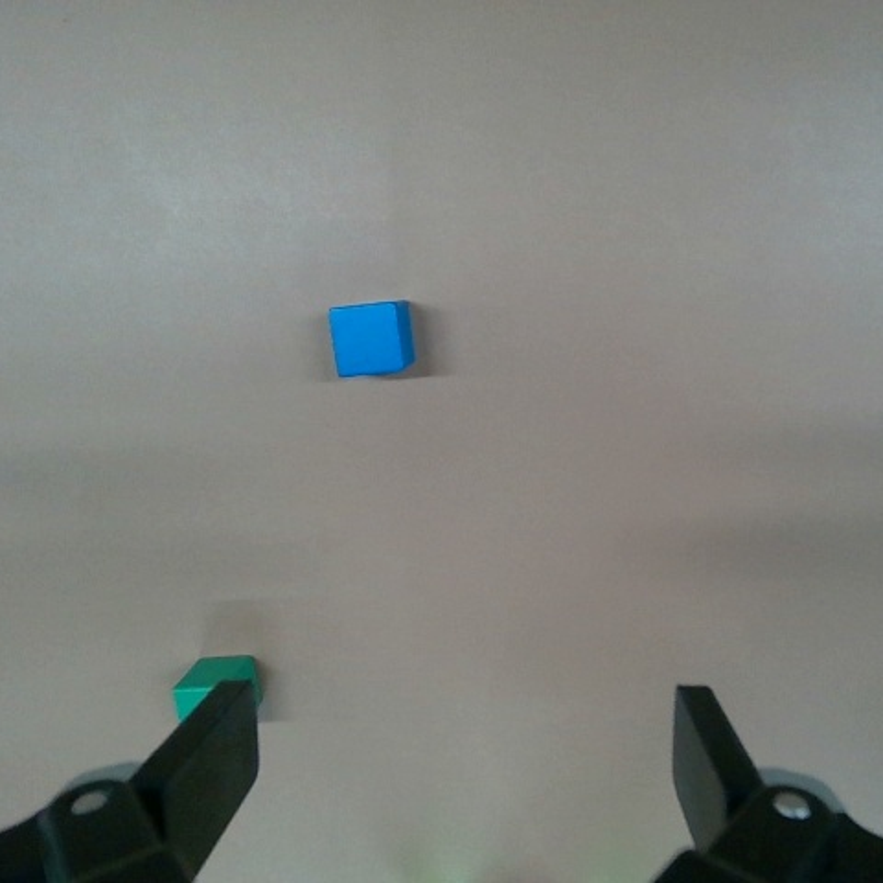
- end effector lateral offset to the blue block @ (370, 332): Left 9.1 centimetres
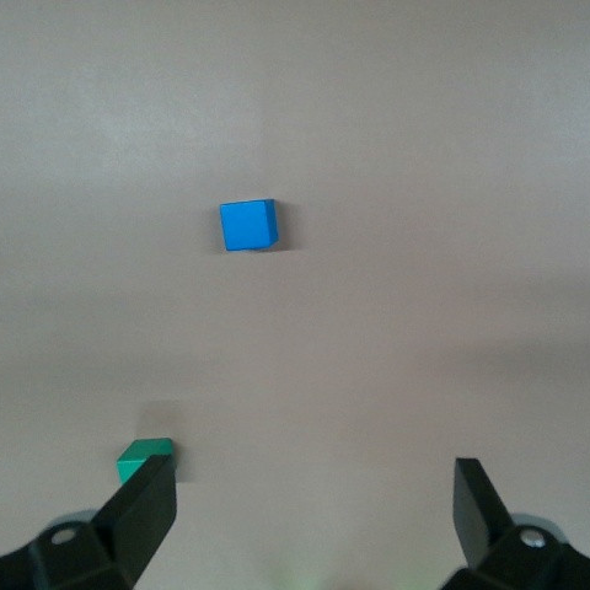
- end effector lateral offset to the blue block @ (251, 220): Left 8.9 centimetres
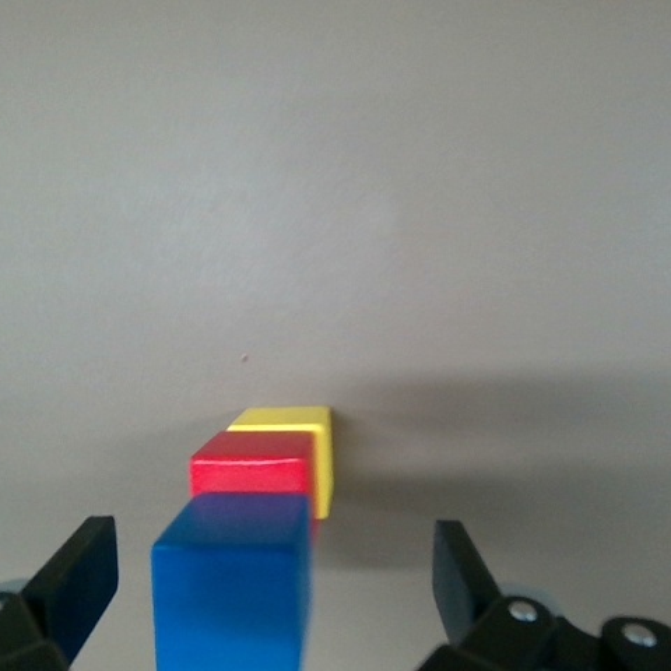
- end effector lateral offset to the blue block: Left 1.6 centimetres
